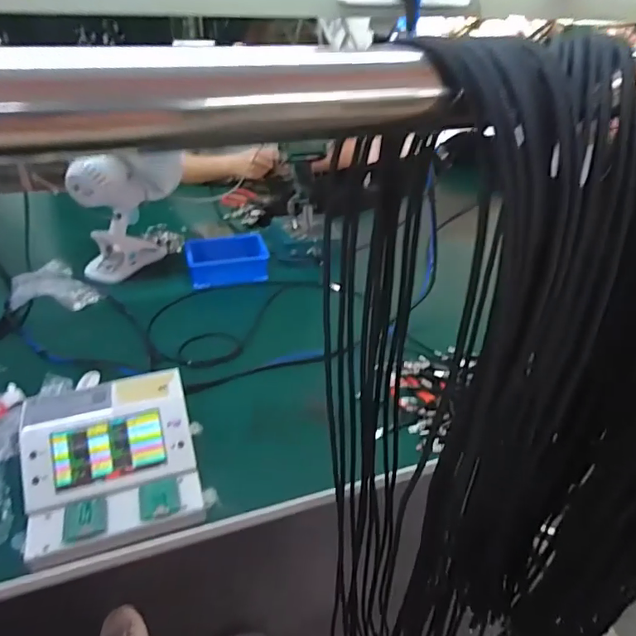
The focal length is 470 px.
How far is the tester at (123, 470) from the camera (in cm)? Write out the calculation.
Opposite edges: (23, 485), (195, 450)
True size ~ 19.4 cm
Size in the image = sqrt((195 - 23)**2 + (485 - 450)**2) = 176 px
Distance from the camera = focal length * true size / size in the image = 470 * 19.4 / 176 = 51.8 cm
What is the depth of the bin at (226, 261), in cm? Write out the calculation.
Opposite edges: (187, 266), (269, 255)
True size ~ 16.3 cm
Size in the image = sqrt((269 - 187)**2 + (266 - 255)**2) = 83 px
Distance from the camera = focal length * true size / size in the image = 470 * 16.3 / 83 = 92.3 cm
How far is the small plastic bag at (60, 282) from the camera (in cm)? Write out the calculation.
Opposite edges: (9, 297), (102, 297)
True size ~ 16.2 cm
Size in the image = 102 - 9 = 93 px
Distance from the camera = focal length * true size / size in the image = 470 * 16.2 / 93 = 81.9 cm
